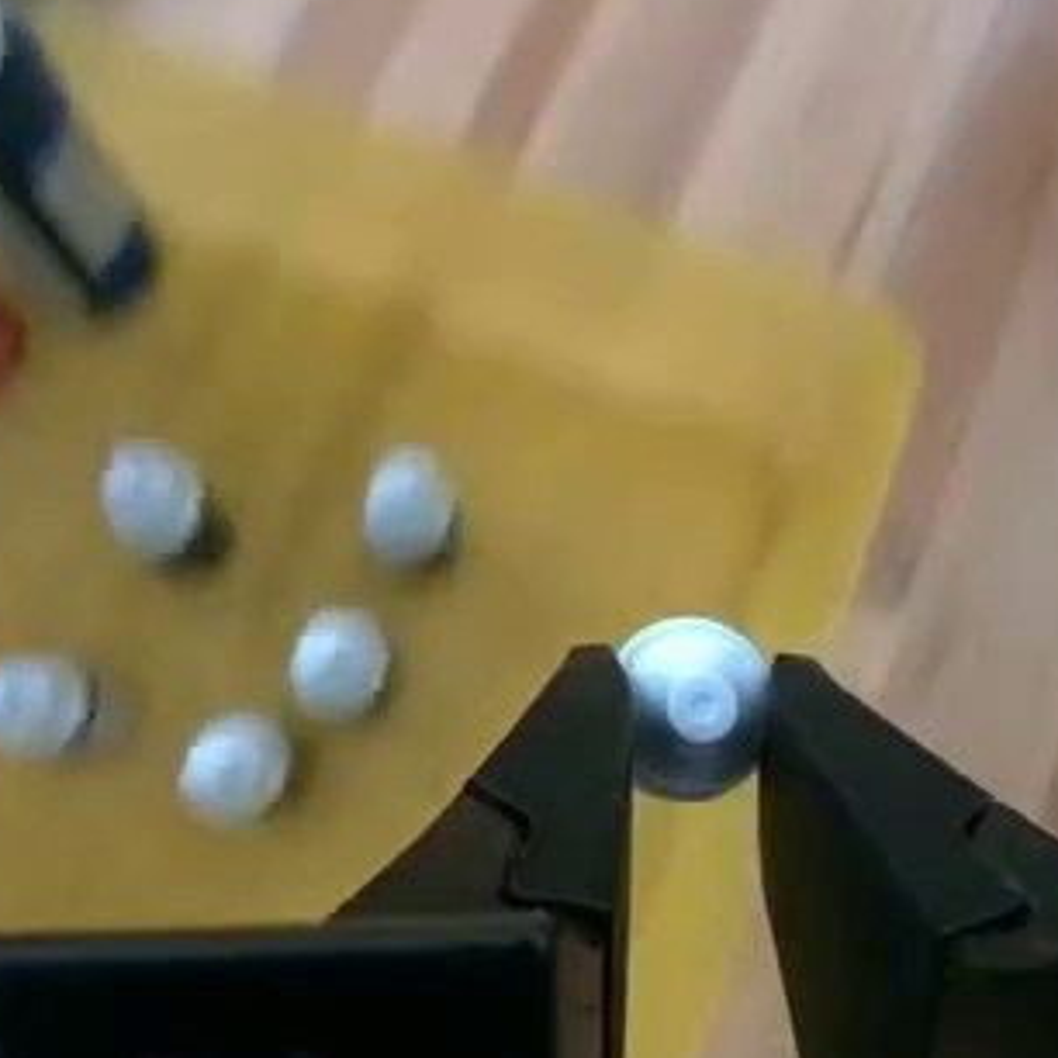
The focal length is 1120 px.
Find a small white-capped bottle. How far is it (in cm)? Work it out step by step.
Pixel: (233, 783)
Endpoints: (212, 820), (263, 718)
Size in the image = √((263 - 212)² + (820 - 718)²) = 114 px
Real size ≈ 2.1 cm
Distance from the camera = focal length · real size / size in the image = 1120 · 2.1 / 114 = 20.6 cm
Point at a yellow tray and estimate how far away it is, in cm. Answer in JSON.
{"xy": [655, 392], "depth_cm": 27.8}
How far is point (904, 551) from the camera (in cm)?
27.1
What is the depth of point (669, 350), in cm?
28.1
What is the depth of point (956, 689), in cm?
26.3
